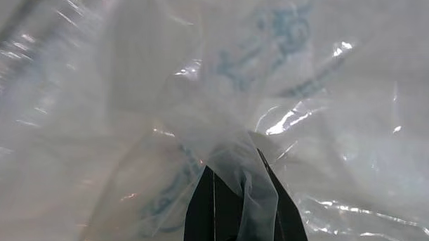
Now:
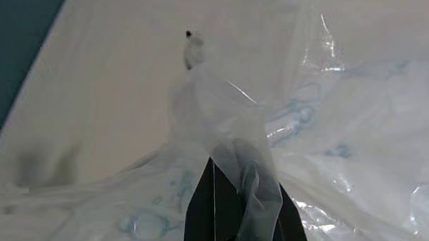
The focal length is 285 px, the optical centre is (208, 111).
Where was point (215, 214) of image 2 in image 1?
on the gripper
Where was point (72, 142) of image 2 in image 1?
out of view
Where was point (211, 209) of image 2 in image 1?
on the gripper
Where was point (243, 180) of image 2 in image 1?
on the gripper
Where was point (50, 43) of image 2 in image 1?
out of view
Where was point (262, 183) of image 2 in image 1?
on the gripper
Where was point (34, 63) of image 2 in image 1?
out of view
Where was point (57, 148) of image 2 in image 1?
out of view
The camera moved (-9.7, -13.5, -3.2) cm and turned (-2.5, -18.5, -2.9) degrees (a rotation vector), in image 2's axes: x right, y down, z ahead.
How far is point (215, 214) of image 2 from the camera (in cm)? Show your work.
Same point in image 1: it moves with the camera, so can't triangulate
Depth ≈ 7.2 cm
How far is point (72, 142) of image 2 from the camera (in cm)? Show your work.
Same point in image 1: out of view, so can't triangulate
Depth ≈ 47.3 cm
